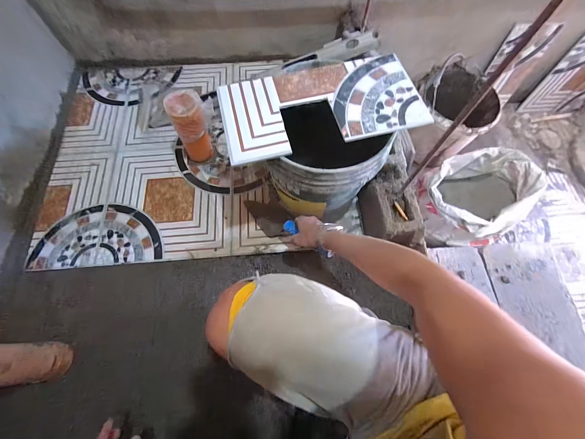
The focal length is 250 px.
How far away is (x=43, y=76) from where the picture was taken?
90.3 cm

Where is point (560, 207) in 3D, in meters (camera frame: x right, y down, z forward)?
(1.161, -0.052, 1.097)

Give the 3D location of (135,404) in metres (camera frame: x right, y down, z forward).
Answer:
(-0.392, 0.463, 0.633)

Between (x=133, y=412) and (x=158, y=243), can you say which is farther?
(x=158, y=243)

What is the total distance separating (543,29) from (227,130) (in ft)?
4.172

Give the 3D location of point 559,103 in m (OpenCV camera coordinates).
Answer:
(1.278, -0.554, 1.212)

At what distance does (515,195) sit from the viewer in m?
0.801

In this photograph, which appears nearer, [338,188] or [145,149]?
[338,188]

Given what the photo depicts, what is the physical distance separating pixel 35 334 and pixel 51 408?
22.4 centimetres

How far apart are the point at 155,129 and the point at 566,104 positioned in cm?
185.6

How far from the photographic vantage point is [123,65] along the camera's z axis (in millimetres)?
1034

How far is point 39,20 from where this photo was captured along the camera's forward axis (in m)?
0.878

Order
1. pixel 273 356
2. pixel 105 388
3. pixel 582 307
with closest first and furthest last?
pixel 273 356 < pixel 105 388 < pixel 582 307

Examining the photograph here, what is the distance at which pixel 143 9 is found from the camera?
2.766ft

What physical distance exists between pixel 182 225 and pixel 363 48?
746 mm

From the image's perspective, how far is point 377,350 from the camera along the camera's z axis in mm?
350

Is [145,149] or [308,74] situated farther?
[145,149]

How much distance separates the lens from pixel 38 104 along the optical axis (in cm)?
87.9

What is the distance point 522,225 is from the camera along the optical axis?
1.066 m

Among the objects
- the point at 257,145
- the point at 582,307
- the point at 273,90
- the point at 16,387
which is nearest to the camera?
the point at 257,145

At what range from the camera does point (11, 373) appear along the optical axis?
573mm

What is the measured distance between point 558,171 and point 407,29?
0.932 meters

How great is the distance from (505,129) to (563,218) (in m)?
0.474
